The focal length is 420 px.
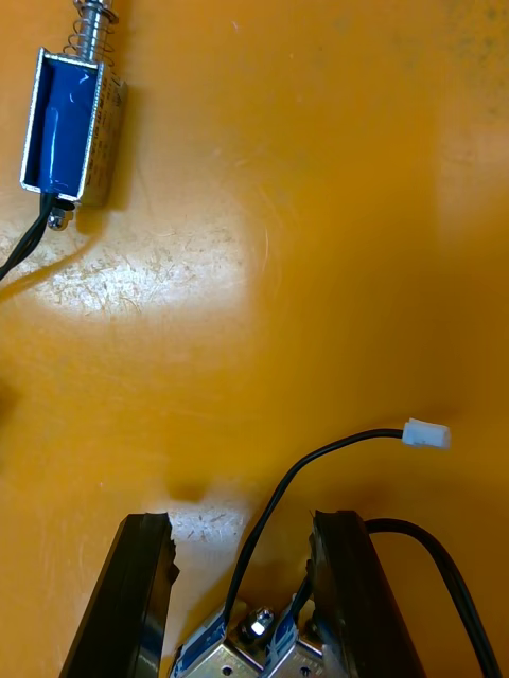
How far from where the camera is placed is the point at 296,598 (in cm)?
11.3

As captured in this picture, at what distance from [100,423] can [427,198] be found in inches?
4.02

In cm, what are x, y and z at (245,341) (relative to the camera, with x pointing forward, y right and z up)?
(10.7, 0.0, -0.3)

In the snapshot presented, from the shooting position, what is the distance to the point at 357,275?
0.336ft

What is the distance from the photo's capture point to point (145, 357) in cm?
11.0

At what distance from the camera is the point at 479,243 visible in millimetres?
99

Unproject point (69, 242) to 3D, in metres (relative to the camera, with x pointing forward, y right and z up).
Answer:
(0.108, -0.045, 0.022)

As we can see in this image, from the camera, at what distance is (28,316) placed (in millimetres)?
112

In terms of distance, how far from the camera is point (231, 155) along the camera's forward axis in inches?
3.97

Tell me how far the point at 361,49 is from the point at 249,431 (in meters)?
0.097

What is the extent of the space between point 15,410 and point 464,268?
0.408 feet

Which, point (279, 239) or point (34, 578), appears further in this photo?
point (34, 578)

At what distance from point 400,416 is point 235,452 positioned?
0.144 feet

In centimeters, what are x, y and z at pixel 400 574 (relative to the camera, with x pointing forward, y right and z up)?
(11.4, 4.3, -6.8)

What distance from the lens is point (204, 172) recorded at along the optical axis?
102 millimetres

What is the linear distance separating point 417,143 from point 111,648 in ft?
0.384

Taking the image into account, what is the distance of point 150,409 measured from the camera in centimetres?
11.2

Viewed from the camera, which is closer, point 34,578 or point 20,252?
point 20,252

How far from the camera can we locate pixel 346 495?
111 millimetres

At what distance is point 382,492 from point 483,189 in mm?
80

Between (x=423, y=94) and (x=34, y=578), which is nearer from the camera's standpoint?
(x=423, y=94)
